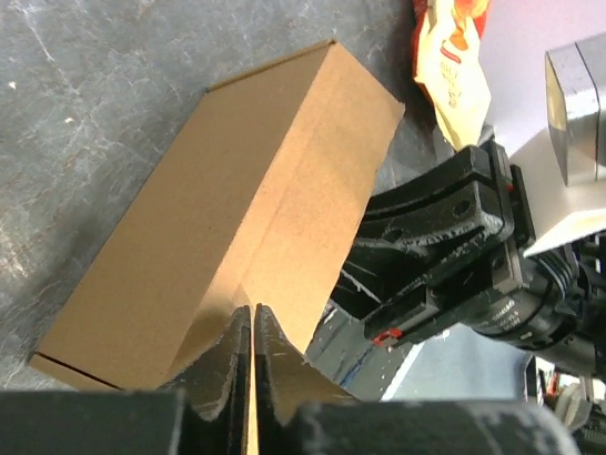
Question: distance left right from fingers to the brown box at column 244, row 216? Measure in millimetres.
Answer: Left: 2 millimeters

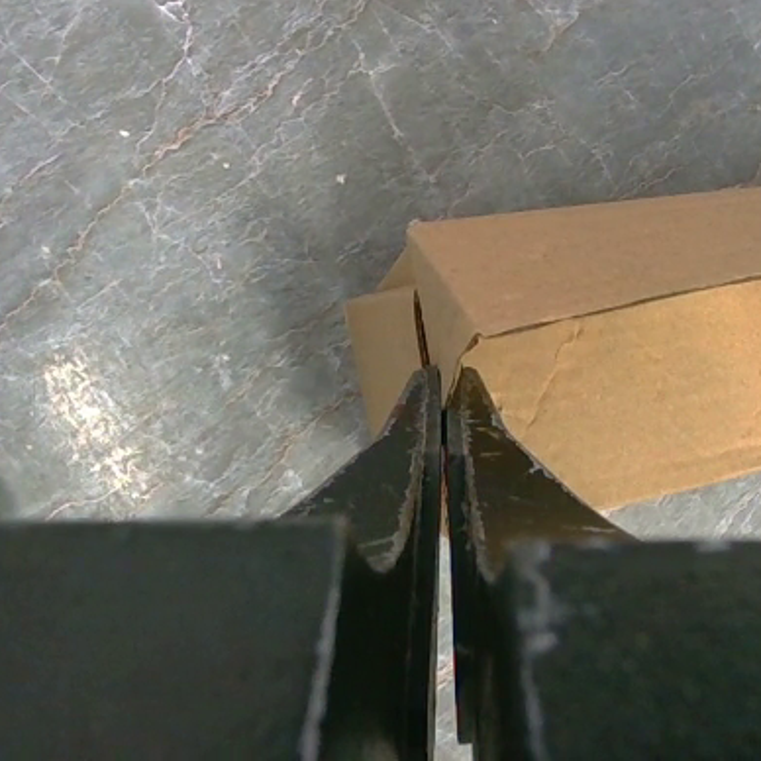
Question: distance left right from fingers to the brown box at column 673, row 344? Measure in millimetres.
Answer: Right: 46 millimeters

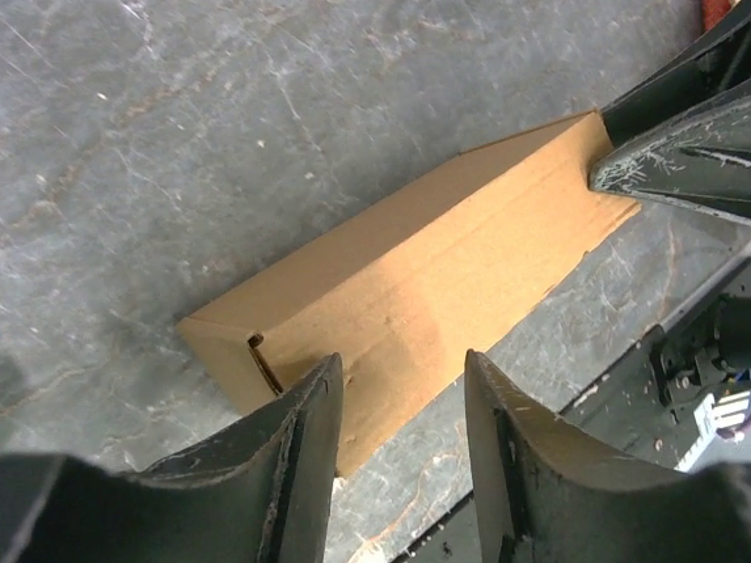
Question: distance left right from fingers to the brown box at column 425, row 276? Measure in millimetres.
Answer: Right: 8 millimeters

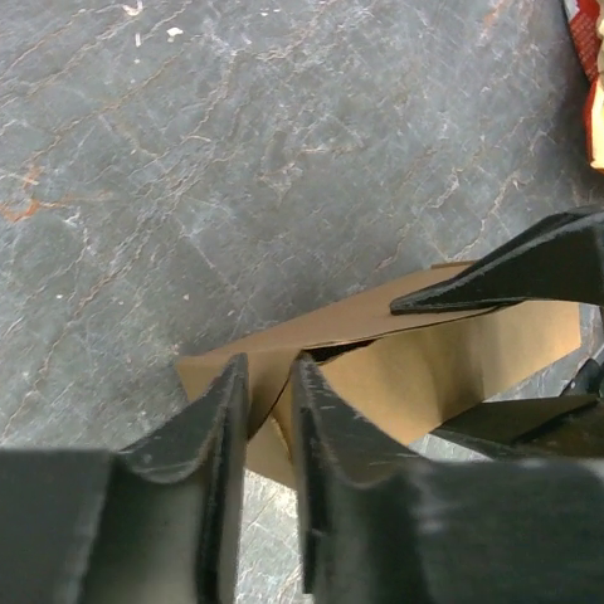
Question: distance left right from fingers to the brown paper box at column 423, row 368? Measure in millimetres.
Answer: Right: 61 millimeters

